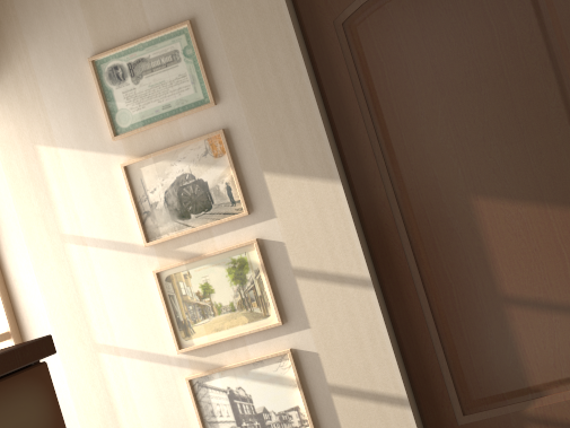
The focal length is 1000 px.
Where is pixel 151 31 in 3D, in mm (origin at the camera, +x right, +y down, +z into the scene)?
(-300, -414, 2277)

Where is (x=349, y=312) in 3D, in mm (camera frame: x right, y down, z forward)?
(141, 214, 2184)

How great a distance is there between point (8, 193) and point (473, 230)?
111 centimetres

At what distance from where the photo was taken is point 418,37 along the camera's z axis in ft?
6.95

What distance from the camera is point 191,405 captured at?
2329 mm

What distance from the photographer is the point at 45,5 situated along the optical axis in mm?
2360

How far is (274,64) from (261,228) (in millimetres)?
362

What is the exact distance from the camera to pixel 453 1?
6.85 feet

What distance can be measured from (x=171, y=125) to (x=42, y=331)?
595 mm

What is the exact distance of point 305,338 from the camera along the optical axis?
7.29ft

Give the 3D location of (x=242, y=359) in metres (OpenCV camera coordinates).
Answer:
(-0.10, 0.33, 2.28)

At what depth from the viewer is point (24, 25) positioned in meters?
2.38

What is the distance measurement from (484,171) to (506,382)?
0.45 meters

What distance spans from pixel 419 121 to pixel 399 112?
0.16ft

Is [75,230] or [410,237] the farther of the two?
[75,230]

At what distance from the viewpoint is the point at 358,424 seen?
2.20 meters

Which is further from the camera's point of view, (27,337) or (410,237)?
(27,337)

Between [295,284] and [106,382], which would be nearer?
[295,284]

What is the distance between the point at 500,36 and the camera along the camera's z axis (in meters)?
2.06

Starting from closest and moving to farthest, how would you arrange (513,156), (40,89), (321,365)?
(513,156), (321,365), (40,89)

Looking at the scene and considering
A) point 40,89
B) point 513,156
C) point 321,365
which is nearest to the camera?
point 513,156

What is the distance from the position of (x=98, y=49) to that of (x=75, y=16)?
0.10m

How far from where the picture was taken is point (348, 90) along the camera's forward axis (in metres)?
2.18
